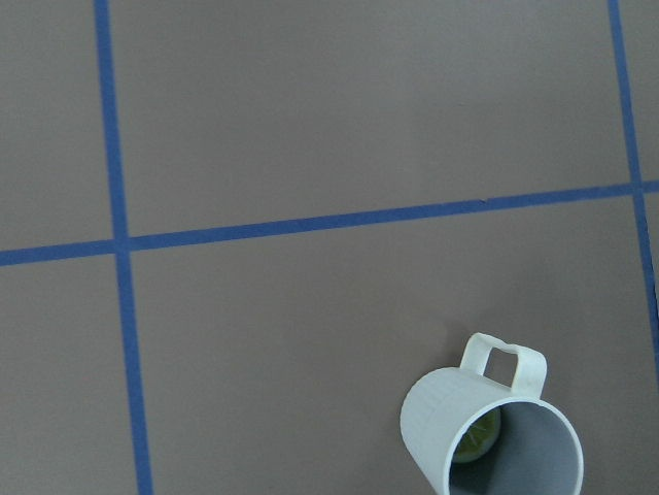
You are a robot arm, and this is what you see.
point [3, 471]/point [562, 140] farther from lens ... point [562, 140]
far object point [117, 457] vs point [539, 182] ... point [539, 182]
depth at point [183, 136] (meters) ... 0.337
point [454, 329] depth value (meters) ... 0.360
